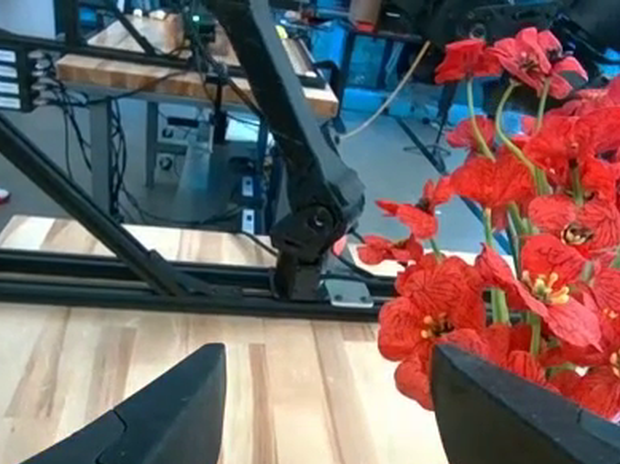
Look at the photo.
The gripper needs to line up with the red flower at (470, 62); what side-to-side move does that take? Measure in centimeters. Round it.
The TCP must translate sideways to align with the red flower at (470, 62), by 7 cm right.
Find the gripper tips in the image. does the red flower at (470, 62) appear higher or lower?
The red flower at (470, 62) is higher in the image.
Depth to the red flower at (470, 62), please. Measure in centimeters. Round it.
From the lens, the red flower at (470, 62) is about 24 cm away.
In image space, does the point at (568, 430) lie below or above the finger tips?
The point at (568, 430) appears below the finger tips in the frame.
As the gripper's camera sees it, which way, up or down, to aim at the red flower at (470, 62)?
Seen from the hand camera, aiming at the red flower at (470, 62) calls for a shift up.
